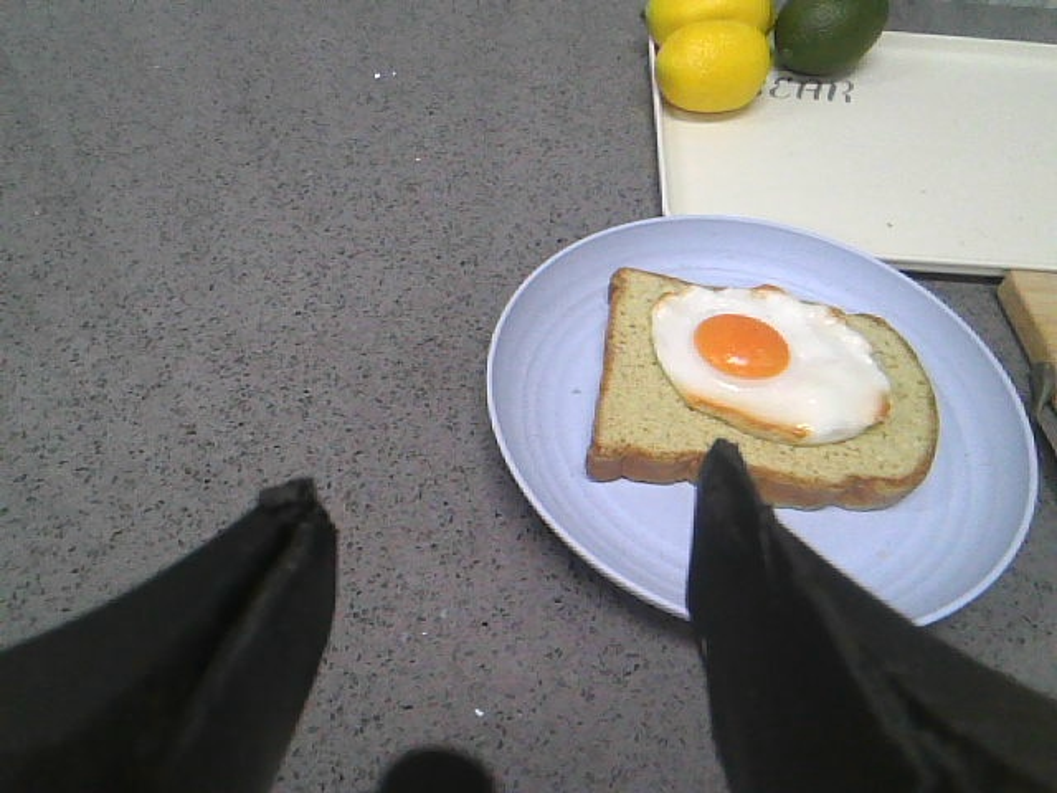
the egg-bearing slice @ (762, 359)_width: 3.7 inches
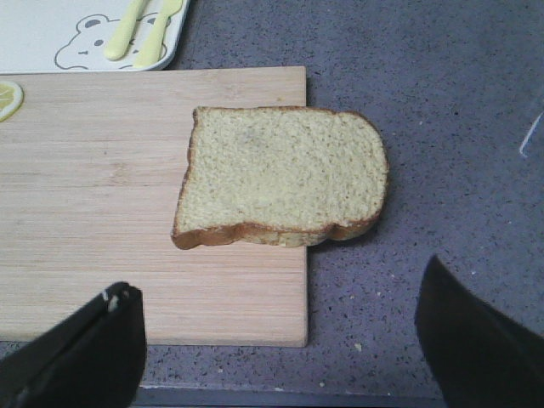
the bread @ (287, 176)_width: 5.4 inches
